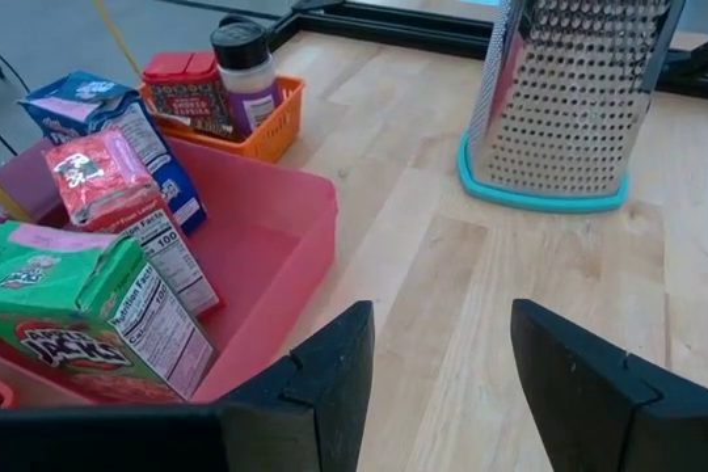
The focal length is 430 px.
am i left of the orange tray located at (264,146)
Nope.
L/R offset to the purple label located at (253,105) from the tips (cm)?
14.2 centimeters left.
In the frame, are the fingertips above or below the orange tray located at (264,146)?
Below.
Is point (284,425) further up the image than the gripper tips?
Nope.
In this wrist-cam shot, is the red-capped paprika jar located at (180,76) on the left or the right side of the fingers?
Left.
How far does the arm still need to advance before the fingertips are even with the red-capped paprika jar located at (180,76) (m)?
0.299 meters.
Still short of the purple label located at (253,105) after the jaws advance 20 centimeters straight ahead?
Yep.
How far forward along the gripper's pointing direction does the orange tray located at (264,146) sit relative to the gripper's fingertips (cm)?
29.1 centimeters.
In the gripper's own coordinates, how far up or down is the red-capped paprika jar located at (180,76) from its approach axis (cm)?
6.4 centimeters up.
